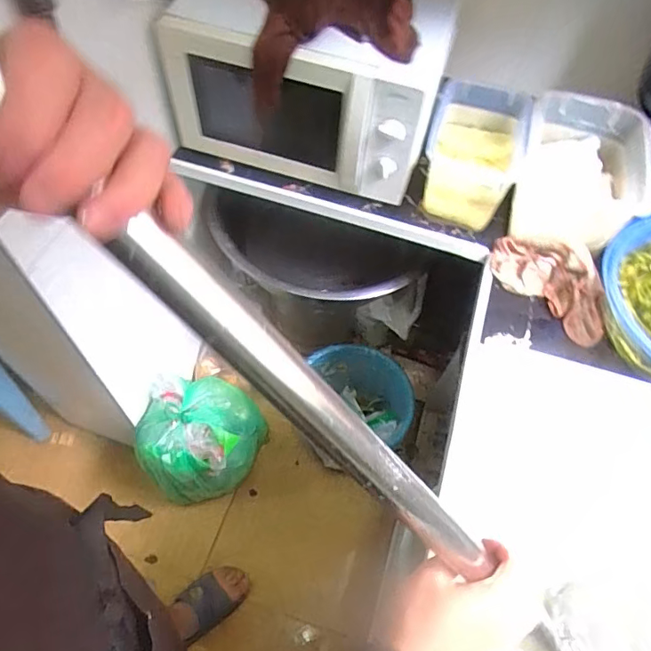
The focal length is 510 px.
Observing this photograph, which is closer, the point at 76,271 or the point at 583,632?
the point at 583,632

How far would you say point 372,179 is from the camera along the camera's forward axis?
78.3cm

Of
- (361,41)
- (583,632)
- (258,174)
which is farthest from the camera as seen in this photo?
(258,174)

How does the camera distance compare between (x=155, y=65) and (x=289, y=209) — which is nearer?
(x=155, y=65)

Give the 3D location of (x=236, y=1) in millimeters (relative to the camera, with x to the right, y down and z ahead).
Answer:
(-106, -383, 603)

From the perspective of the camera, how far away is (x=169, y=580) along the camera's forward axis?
3.927 feet

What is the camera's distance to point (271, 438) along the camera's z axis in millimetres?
1337

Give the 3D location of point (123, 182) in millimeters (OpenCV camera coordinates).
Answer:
(-81, -57, 205)

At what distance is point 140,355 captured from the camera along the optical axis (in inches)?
41.30

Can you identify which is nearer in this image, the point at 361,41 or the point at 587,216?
the point at 361,41

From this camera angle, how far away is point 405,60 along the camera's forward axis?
0.636m

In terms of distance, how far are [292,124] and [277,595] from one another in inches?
40.07

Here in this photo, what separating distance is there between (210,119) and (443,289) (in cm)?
71.6

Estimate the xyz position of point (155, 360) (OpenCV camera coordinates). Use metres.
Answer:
(-0.375, 0.077, 1.122)

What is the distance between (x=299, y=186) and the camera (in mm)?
837

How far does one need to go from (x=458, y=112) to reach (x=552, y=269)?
0.918 feet

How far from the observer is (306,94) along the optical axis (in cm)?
68.9

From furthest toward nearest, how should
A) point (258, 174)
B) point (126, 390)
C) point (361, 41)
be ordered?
point (126, 390) > point (258, 174) > point (361, 41)

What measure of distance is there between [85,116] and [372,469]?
0.794 feet

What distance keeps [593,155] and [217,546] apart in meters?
1.140

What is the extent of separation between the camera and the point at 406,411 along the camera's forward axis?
4.110ft

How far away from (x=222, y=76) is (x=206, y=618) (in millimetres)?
1082

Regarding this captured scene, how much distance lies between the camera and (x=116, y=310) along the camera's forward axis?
91.3cm
